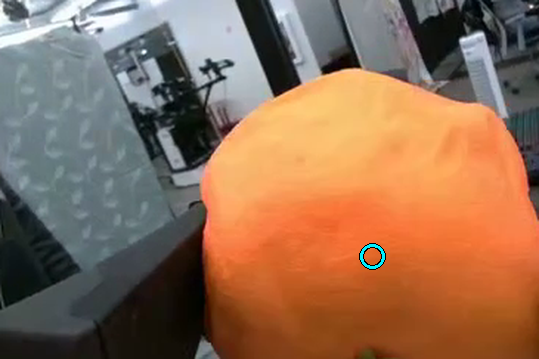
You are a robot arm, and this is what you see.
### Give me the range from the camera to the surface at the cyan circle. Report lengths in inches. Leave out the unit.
3.0

